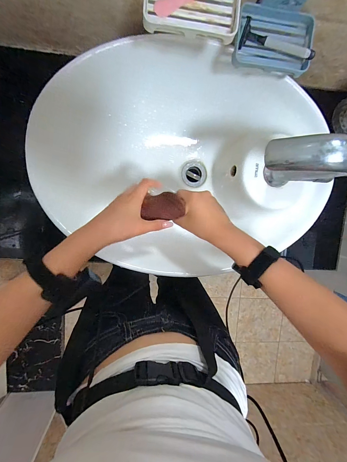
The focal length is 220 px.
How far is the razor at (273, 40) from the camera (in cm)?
35.0
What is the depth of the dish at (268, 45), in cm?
35.5
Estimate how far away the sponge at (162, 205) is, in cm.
36.5
